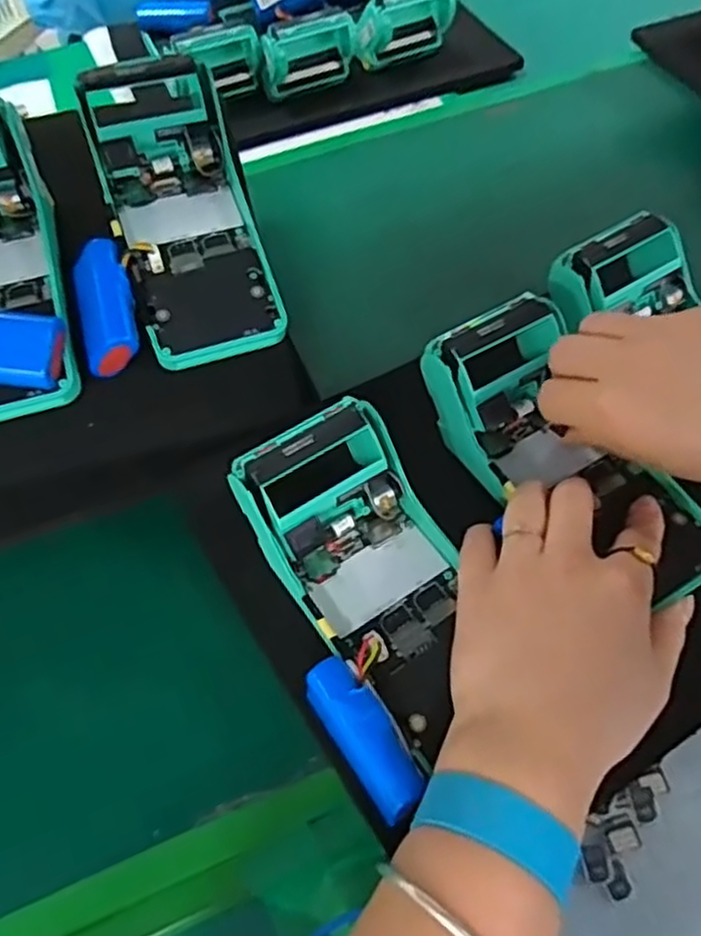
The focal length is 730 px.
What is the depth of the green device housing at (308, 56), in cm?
62.6
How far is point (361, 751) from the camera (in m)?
0.29
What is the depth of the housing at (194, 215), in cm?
40.5
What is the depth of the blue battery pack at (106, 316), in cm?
38.8
